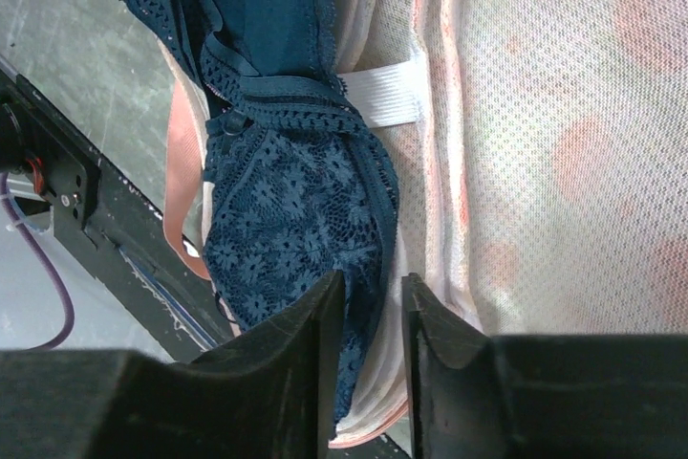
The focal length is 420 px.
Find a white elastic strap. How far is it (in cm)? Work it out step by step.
Pixel: (387, 96)
Opposite edges: (379, 68), (391, 126)
Span in pixels = sqrt((391 - 379)**2 + (126 - 68)**2) = 59 px
Actual span ~ 2.3 cm
Distance = focal length * actual span / span in pixels = 420 * 2.3 / 59 = 16.4 cm
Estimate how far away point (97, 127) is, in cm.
31.2
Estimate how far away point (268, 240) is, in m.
0.199
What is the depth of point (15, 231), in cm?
41.8
